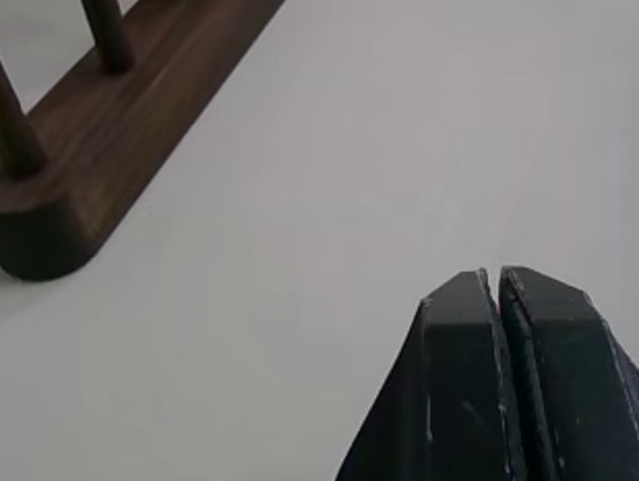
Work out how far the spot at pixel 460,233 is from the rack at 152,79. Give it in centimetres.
8.7
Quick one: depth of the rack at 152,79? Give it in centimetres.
21.1
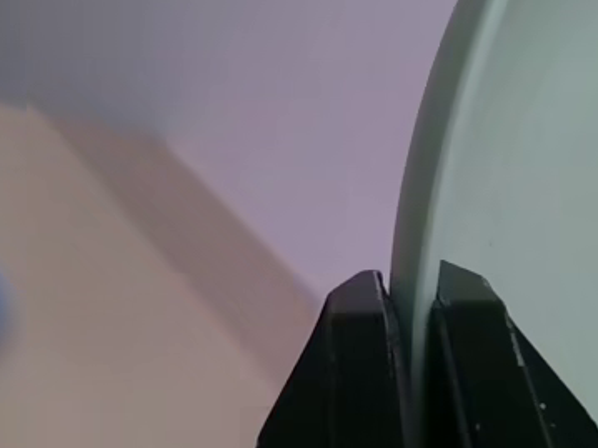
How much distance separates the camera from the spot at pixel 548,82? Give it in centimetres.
11.5
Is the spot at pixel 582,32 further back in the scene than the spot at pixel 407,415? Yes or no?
Yes
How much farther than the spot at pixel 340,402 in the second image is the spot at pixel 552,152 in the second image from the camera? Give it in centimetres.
5.3
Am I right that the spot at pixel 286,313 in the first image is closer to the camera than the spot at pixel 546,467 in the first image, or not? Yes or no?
No
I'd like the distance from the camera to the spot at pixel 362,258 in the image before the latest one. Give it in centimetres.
18.2
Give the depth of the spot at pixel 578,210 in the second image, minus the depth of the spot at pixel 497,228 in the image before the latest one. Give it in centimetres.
-5.9
